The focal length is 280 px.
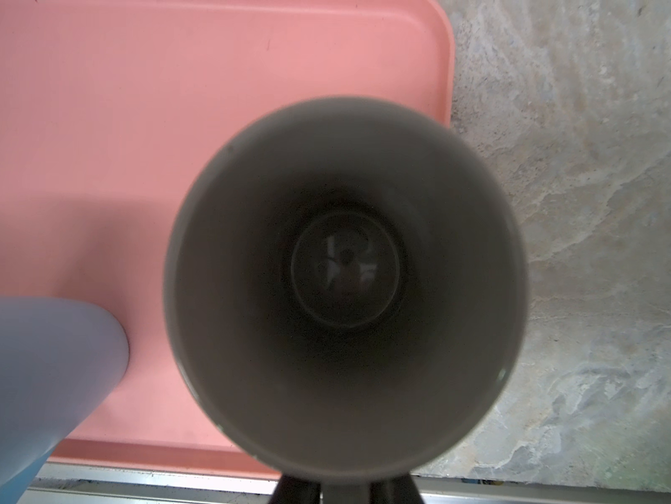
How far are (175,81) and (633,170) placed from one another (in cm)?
28.1

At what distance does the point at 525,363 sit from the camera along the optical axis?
17.4cm

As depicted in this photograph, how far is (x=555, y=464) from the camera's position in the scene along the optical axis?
6.80 inches

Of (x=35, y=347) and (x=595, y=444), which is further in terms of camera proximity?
(x=595, y=444)

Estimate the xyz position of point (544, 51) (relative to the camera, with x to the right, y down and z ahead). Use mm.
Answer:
(123, -110, 173)

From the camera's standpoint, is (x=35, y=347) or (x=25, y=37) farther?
(x=25, y=37)

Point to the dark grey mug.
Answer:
[344,284]

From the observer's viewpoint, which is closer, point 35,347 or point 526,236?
point 35,347

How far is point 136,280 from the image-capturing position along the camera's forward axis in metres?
0.183

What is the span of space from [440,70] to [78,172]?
0.229 metres

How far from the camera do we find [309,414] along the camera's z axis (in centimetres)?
7.6

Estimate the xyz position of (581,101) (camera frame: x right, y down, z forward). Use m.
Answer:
(0.146, -0.083, 0.172)

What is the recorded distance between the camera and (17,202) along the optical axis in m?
0.187

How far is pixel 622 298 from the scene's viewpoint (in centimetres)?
17.1

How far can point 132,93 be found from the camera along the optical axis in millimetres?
183

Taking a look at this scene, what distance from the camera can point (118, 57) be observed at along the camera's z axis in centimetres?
18.3

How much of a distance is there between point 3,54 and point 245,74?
0.149 metres

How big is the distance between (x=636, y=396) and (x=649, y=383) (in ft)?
0.036
